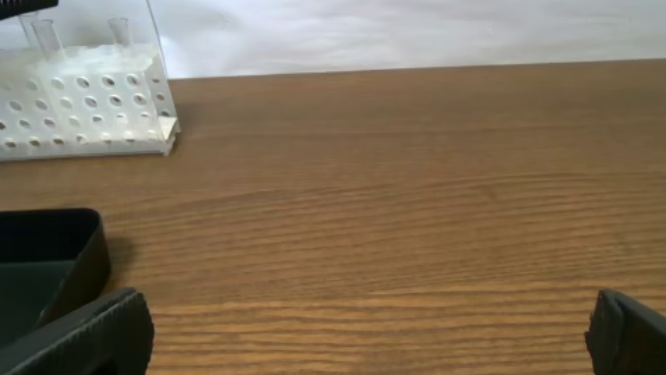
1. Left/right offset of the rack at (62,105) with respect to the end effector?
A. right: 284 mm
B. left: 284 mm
B
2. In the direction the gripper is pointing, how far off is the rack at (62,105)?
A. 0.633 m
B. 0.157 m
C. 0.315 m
C
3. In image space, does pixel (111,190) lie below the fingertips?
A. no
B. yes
A
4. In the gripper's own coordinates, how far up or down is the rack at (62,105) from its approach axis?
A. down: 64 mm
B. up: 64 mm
A
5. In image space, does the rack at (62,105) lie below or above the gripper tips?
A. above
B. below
A
